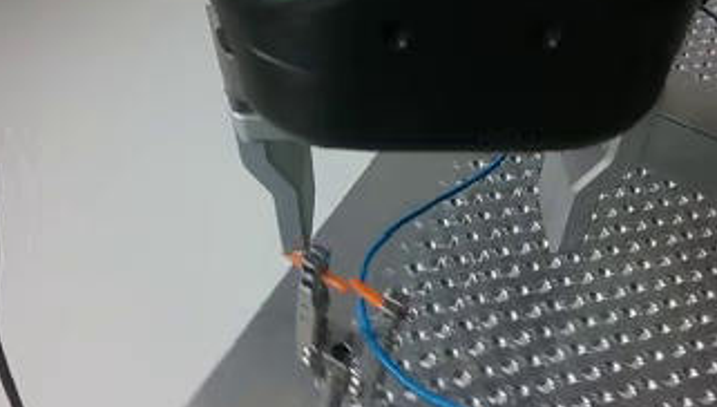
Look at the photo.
What's the distance to the surface at (48, 242) from the camera position (cm)? Tell me briefly. Answer: Approximately 40.0 cm.
What's the distance to the surface at (702, 88) from the camera position (cm)? Tell me briefly. Answer: Approximately 53.9 cm.
What's the distance to the surface at (454, 213) from the camera position (cm)? Tell me briefly. Answer: Approximately 42.8 cm.
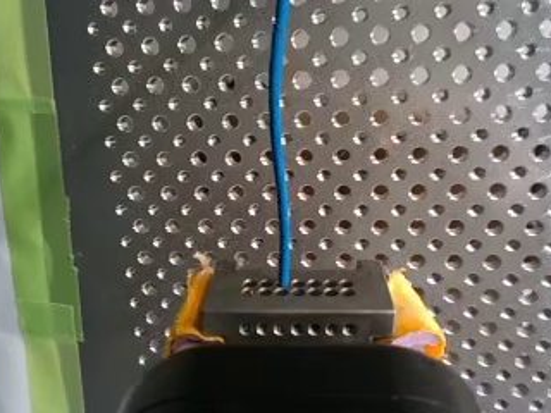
What's the distance to the surface at (403, 203) from the camera position (cm)? Tell me briefly. Answer: Approximately 28.1 cm.
What's the distance to the surface at (157, 267) from the camera position (cm)? Tell me briefly. Answer: Approximately 31.5 cm.
What's the distance to the surface at (245, 19) from the camera position (cm)? Tell me briefly. Answer: Approximately 26.9 cm.
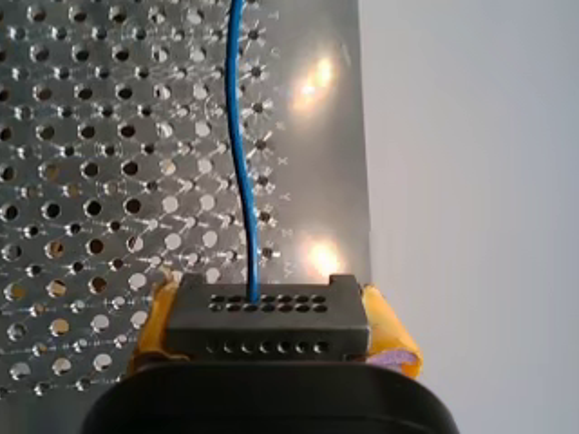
What's the distance to the surface at (422, 281) from the camera position (cm)? Tell me briefly. Answer: Approximately 33.8 cm.
What's the distance to the surface at (341, 235) from the camera position (cm)? Tell me briefly. Answer: Approximately 30.9 cm.
What's the distance to the surface at (518, 366) from the camera position (cm)? Tell me briefly. Answer: Approximately 35.5 cm.
